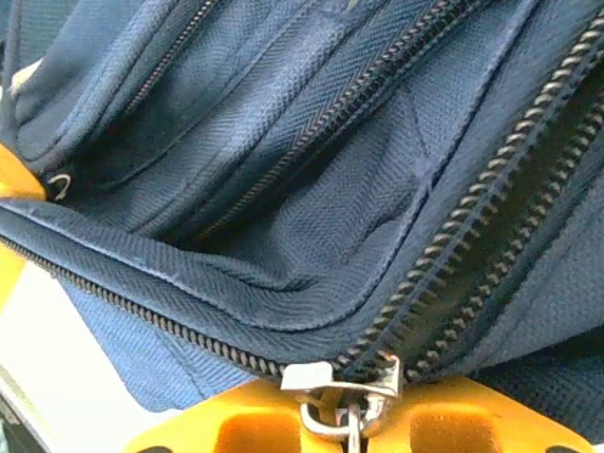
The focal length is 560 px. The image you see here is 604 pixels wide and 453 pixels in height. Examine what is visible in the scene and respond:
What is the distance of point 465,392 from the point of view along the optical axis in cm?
7.6

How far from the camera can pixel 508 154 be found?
0.079m

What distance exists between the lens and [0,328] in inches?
19.03

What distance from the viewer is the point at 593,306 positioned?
0.292 ft

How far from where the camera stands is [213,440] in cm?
6.9

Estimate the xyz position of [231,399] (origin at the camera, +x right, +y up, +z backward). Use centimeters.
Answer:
(-0.9, -2.3, -7.8)

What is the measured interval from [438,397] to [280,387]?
2.2cm

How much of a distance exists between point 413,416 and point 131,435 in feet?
1.131

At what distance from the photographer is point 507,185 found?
7.9 centimetres

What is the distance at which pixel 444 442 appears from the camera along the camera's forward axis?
74 mm

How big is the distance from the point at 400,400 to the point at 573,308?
36 millimetres

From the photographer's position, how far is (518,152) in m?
0.078

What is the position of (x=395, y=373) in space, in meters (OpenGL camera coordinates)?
(0.012, -0.019, -0.074)

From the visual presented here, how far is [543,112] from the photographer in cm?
7.7

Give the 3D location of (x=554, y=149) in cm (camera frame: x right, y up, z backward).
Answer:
(3.7, 1.1, -7.7)
